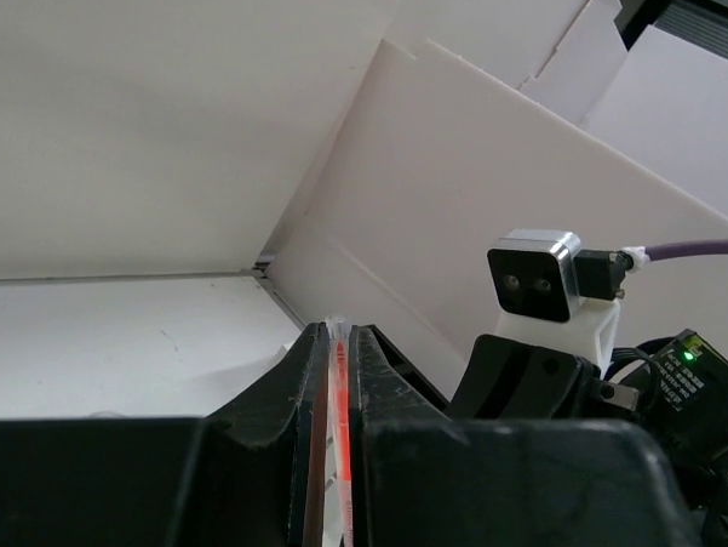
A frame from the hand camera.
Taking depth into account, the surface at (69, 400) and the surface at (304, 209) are 23 inches apart.
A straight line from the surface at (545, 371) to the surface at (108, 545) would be 8 inches long.
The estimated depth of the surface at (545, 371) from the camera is 9 inches.
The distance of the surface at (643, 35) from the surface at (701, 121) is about 15 inches.
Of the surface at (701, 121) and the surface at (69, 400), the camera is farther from the surface at (701, 121).
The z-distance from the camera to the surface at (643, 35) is 66 inches.
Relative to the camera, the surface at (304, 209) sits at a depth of 39 inches.
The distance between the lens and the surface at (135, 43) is 21 inches.
